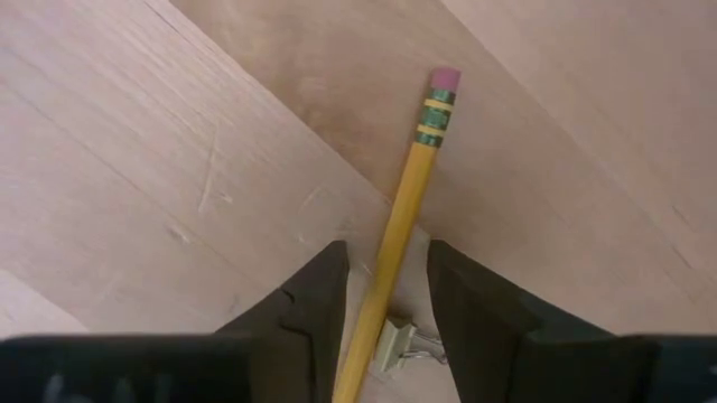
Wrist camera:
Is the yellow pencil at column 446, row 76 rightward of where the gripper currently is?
yes
